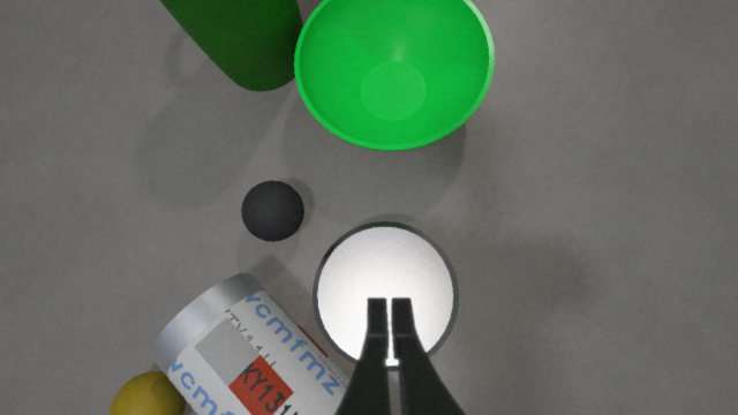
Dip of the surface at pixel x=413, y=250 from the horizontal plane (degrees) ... 0°
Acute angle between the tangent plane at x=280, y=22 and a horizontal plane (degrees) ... 88°
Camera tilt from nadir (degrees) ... 13°
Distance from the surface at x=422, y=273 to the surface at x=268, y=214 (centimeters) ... 10 centimeters
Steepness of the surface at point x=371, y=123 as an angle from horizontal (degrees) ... 35°
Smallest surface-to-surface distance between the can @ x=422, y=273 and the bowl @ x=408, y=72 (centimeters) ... 4 centimeters
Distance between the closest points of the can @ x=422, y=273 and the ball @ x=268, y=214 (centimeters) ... 3 centimeters
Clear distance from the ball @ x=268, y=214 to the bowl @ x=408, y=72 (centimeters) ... 4 centimeters
